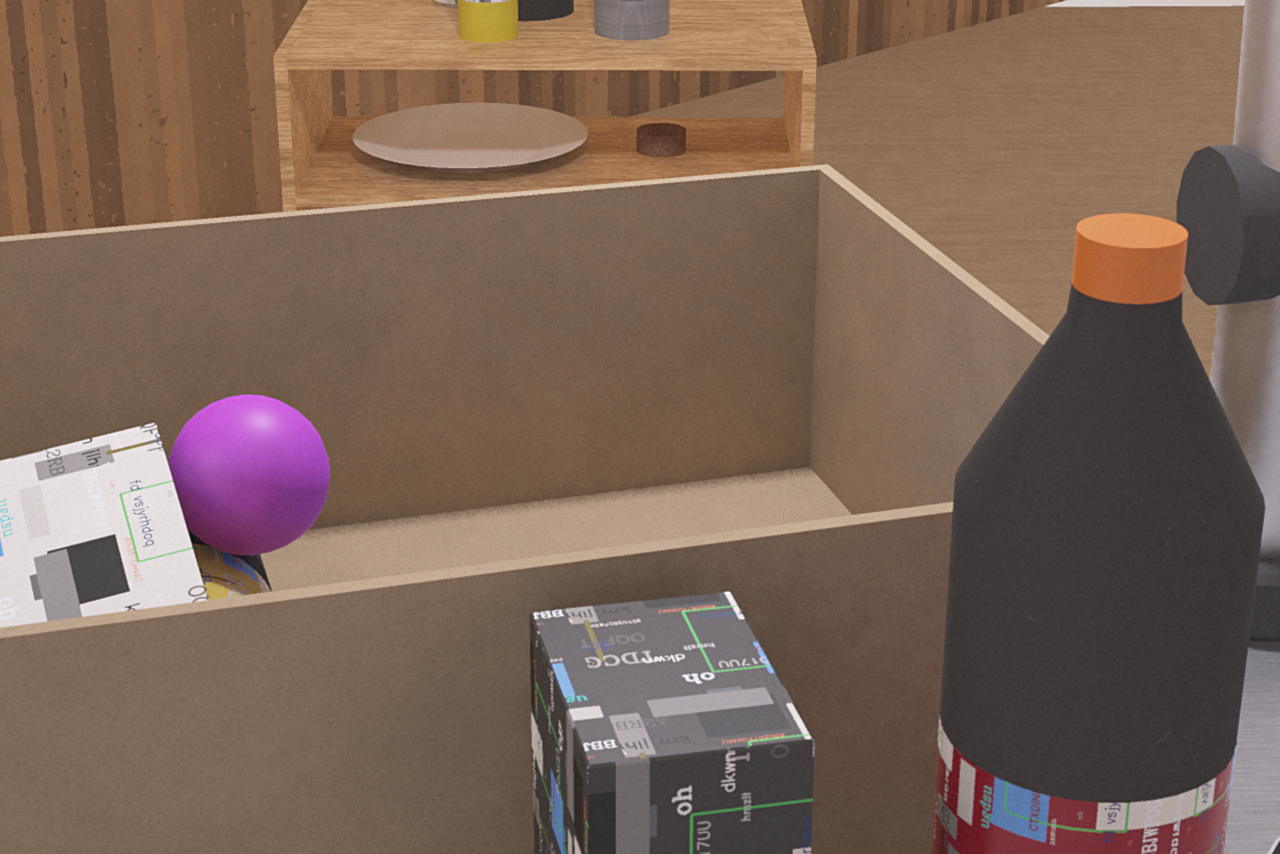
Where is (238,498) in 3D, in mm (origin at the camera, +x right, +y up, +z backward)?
(-161, -29, -909)

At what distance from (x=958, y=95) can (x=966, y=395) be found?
3878mm

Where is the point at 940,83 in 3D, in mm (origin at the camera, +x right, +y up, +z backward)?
(649, 742, -4879)

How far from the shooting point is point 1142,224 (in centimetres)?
62.5

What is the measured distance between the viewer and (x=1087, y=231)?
2.031 ft

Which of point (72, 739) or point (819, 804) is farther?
point (819, 804)

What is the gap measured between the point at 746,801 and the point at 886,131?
397.3 cm

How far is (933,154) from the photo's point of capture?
4387mm

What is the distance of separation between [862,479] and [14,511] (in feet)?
1.46

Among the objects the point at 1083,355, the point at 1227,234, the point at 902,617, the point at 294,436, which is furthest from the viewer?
the point at 1227,234

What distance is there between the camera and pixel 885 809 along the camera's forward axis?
2.705 ft

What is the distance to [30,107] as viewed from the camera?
3646 millimetres

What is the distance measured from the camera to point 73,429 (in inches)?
43.03

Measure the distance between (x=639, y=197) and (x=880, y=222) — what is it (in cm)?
12.6

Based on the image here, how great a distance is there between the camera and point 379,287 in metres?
1.11

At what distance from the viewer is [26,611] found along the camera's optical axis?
844 millimetres

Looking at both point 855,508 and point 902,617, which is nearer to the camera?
point 902,617
